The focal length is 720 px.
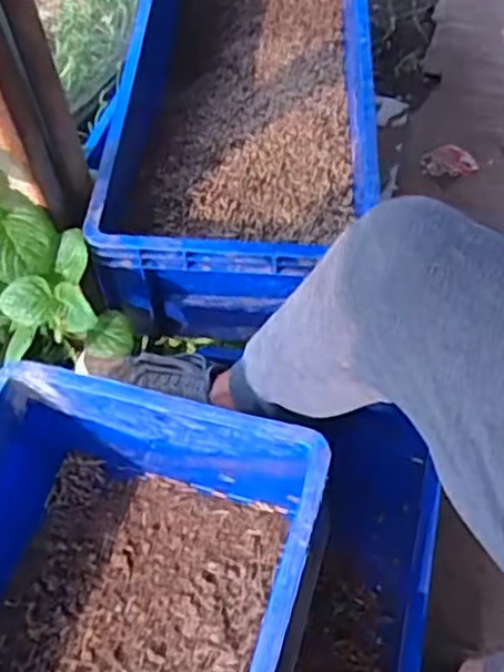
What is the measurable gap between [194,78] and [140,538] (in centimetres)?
72.9

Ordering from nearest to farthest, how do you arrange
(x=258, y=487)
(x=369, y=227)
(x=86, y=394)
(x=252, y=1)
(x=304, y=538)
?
1. (x=369, y=227)
2. (x=304, y=538)
3. (x=86, y=394)
4. (x=258, y=487)
5. (x=252, y=1)

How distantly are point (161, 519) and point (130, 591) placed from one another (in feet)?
0.26

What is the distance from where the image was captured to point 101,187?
0.83 metres

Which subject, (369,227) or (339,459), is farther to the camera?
(339,459)

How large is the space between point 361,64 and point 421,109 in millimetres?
530

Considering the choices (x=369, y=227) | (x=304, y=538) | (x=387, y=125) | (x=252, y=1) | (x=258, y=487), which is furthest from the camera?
(x=387, y=125)

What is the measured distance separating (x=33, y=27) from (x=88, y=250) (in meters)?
0.24

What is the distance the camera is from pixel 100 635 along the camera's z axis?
74.2 cm

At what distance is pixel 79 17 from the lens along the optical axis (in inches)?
57.03

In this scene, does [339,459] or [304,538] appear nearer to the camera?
[304,538]

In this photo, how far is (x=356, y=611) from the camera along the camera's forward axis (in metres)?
0.92

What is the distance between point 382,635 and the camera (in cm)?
90.7

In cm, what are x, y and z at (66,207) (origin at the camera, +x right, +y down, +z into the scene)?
(-21.6, -15.0, 83.5)

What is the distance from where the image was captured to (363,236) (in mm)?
467

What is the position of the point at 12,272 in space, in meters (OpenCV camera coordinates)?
(-0.262, -0.071, 0.792)

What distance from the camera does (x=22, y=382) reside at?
0.72m

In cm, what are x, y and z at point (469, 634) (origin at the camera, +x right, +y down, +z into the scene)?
(27.0, 37.0, 90.9)

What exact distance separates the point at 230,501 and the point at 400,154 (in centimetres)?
84.5

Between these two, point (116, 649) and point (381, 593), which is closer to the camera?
point (116, 649)

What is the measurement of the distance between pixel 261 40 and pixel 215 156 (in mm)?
343

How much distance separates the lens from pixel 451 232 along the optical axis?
44.0 cm

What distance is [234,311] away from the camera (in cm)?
91.0
